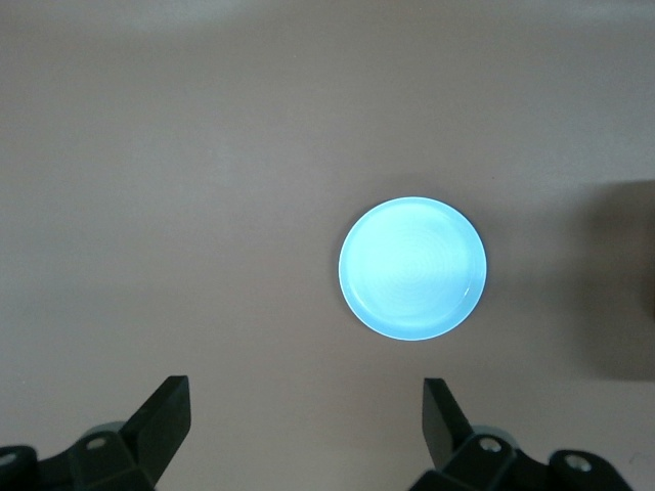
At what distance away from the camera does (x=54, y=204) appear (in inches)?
21.99

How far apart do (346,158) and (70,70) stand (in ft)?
1.29

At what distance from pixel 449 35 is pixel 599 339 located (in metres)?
0.43

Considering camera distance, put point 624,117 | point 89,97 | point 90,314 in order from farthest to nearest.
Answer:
point 90,314
point 89,97
point 624,117

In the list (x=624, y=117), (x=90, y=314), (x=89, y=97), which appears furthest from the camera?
(x=90, y=314)

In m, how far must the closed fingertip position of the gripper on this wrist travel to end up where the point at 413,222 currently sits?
0.37

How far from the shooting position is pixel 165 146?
531 millimetres

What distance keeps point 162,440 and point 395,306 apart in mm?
420

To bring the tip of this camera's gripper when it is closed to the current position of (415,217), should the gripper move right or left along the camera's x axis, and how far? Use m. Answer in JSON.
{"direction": "right", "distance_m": 0.117}

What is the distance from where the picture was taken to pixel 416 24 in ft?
1.57

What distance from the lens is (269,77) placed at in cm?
50.5

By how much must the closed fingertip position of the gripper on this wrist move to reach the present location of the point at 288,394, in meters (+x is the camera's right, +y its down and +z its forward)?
(-0.050, 0.143, 0.397)

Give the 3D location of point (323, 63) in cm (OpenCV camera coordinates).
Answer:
(-0.9, -23.4, 49.6)

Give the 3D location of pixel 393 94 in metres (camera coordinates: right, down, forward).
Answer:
(0.078, -0.194, 0.493)

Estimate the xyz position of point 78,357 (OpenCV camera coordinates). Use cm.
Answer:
(-37.7, 16.1, 58.8)

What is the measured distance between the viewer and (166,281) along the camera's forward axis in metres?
0.56

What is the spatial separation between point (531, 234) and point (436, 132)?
0.579ft

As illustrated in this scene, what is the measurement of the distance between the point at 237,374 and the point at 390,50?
1.570 feet

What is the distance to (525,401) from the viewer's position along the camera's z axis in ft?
1.73

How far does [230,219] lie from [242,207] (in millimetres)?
23

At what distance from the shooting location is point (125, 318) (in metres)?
0.57

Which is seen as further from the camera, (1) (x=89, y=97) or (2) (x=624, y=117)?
(1) (x=89, y=97)

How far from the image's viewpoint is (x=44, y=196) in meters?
0.56

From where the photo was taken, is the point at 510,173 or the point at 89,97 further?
the point at 89,97

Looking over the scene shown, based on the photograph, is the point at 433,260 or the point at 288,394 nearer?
the point at 433,260

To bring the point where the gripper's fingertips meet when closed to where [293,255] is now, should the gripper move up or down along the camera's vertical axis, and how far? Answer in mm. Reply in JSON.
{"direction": "up", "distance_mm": 55}

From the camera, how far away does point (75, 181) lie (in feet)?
1.81
